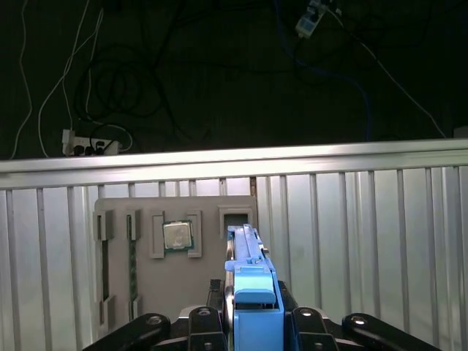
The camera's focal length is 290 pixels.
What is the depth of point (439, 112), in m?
1.237
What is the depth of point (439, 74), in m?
1.236
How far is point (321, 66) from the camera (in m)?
1.211
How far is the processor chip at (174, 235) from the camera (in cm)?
36.2
